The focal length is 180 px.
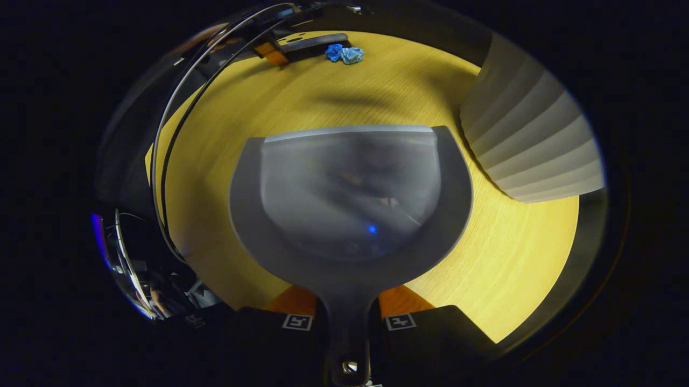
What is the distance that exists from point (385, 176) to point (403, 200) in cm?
2.8

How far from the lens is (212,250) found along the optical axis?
0.158m

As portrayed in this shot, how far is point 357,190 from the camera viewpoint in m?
0.142

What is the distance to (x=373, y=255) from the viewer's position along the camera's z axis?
13.3 cm

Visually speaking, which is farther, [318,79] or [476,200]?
[318,79]

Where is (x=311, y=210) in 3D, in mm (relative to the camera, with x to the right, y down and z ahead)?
(-29, 12, 144)

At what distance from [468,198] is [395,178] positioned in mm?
63

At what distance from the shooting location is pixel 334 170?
14.5cm

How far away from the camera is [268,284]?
0.475 feet

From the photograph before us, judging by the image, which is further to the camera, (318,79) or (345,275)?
(318,79)

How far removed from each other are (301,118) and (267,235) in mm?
149

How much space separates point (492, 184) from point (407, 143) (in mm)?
114

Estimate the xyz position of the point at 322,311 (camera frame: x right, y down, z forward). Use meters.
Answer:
(-0.013, 0.072, 0.076)

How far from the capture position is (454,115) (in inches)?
6.32

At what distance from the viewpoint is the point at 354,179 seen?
143 millimetres

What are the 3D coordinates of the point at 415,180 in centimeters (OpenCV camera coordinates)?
(5.9, -1.7, 13.8)

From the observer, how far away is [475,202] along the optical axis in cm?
13.8

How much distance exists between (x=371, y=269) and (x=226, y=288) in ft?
0.609

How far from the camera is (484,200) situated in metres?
0.137

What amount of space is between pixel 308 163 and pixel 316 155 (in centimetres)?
1.2
